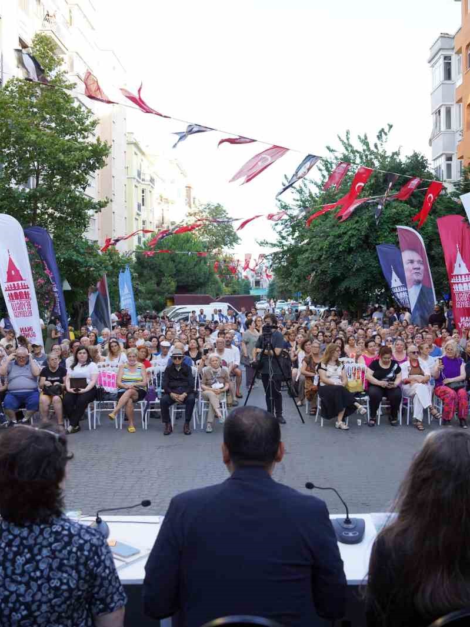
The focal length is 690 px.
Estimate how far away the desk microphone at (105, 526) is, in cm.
376.6
